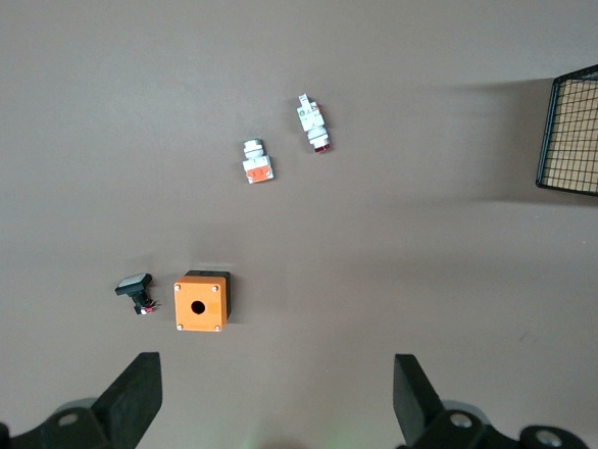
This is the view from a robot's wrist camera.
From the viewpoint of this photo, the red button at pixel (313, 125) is 56.6 cm away.
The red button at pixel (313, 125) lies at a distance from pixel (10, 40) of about 48.0 cm.
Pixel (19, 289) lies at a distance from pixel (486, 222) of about 78.4 cm.
